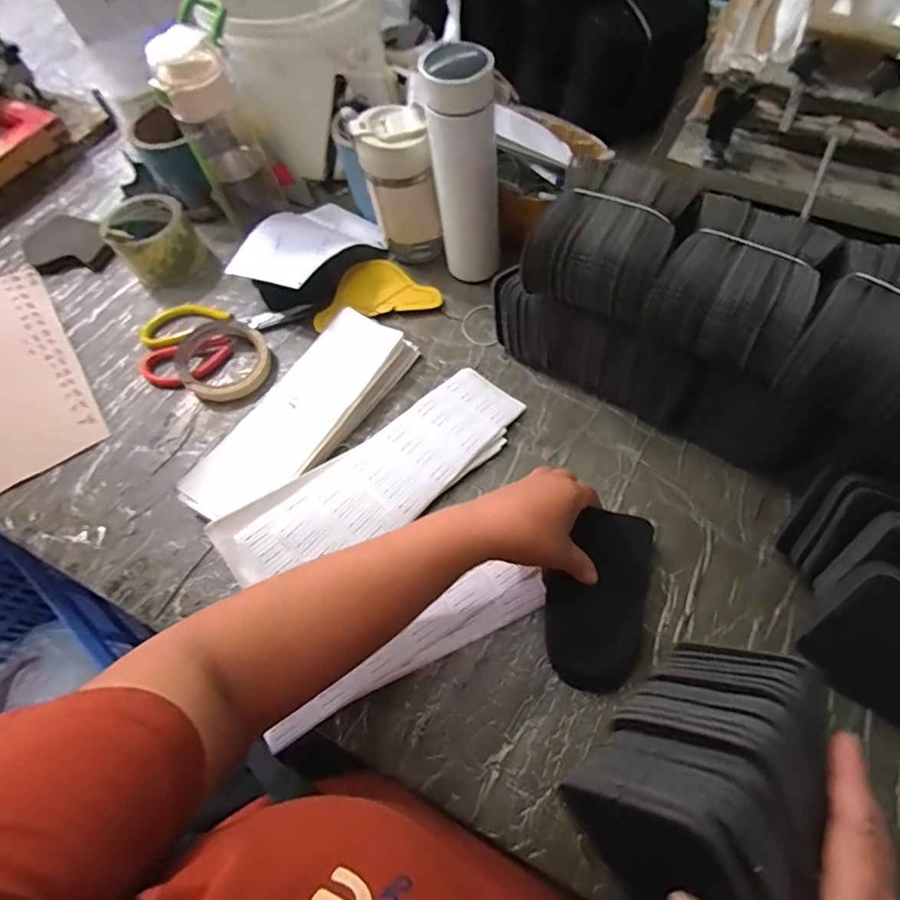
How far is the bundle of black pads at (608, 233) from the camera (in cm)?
46.5
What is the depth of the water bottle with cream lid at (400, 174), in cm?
59.6
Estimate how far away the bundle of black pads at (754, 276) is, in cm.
42.6
